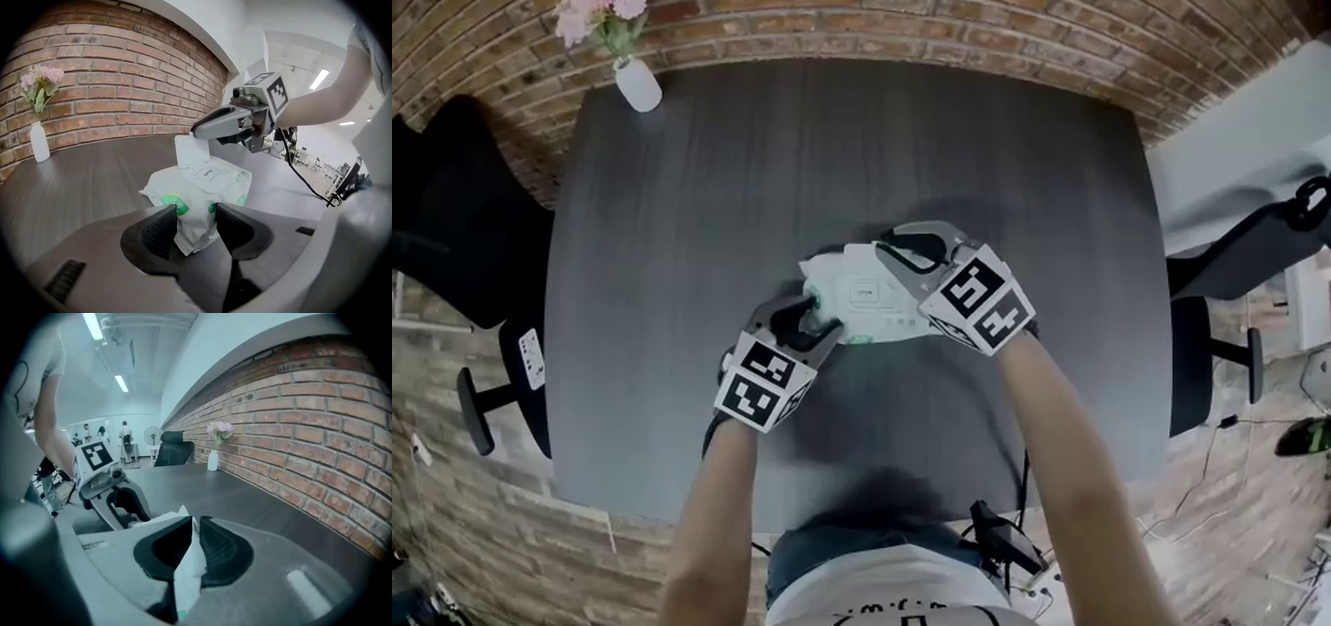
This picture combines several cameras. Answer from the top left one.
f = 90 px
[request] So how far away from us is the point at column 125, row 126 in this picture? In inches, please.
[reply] about 15.0 inches
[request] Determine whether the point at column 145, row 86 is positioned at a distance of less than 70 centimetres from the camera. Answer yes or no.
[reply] yes
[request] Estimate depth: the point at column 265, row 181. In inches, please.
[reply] about 10.1 inches
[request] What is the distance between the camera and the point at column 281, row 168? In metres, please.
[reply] about 0.377 metres
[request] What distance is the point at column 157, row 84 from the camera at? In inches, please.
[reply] about 16.1 inches
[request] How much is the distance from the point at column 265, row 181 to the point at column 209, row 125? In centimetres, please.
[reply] about 27.0 centimetres
